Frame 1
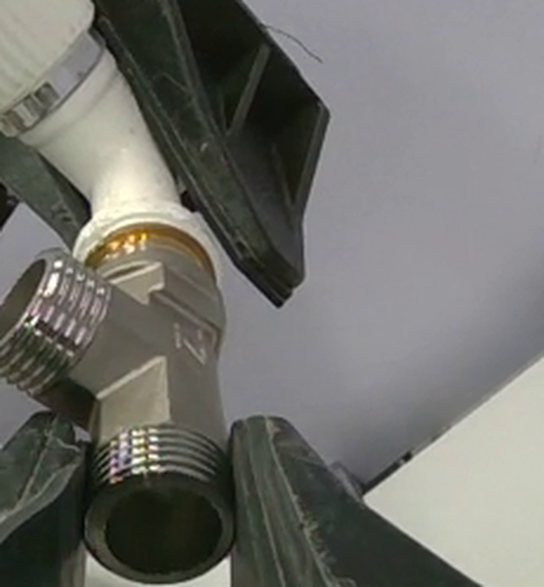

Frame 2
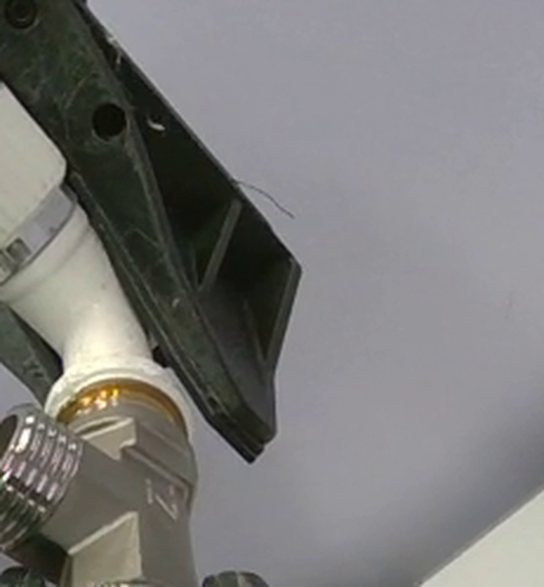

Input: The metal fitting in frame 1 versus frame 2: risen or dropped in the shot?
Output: Risen.
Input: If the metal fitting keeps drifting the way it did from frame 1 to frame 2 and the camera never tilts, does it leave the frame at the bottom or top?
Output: Bottom.
